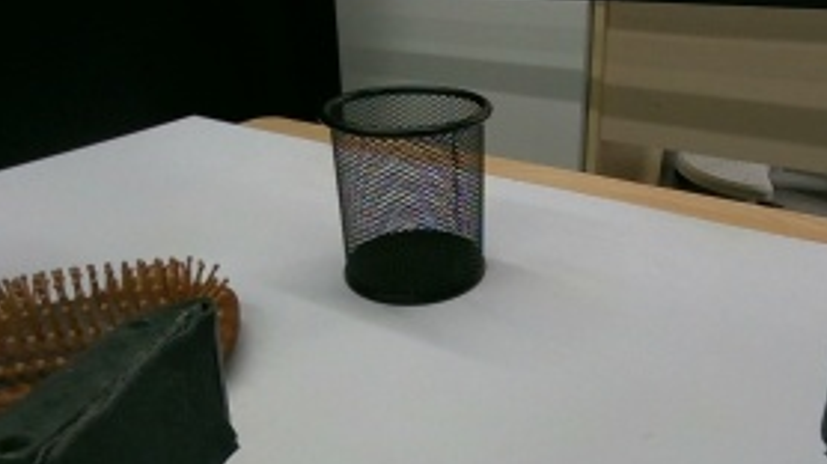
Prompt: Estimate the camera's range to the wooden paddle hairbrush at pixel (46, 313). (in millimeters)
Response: From where the picture was taken, the wooden paddle hairbrush at pixel (46, 313) is about 290 millimeters away.

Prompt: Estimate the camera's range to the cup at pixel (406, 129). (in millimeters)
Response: From where the picture was taken, the cup at pixel (406, 129) is about 300 millimeters away.

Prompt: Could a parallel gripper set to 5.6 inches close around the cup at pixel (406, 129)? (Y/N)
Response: Y

